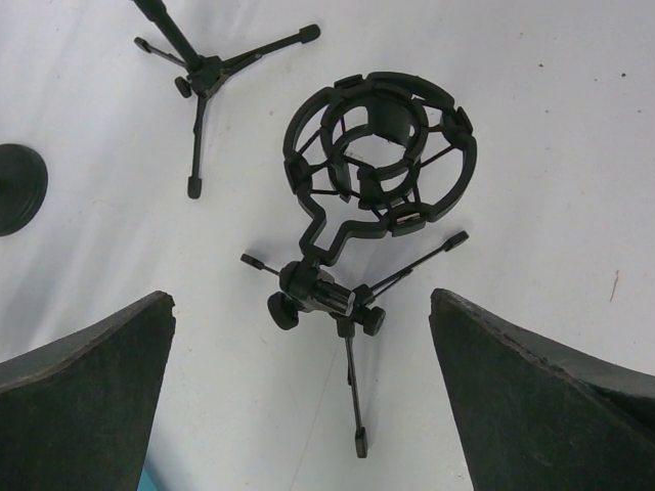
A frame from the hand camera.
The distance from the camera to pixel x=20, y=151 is 483 mm.
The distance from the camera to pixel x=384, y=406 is 363 mm.
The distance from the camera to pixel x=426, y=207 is 212 mm.
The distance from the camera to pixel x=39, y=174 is 476 mm.
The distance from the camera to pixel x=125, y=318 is 109 mm.
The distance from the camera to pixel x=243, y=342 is 397 mm.
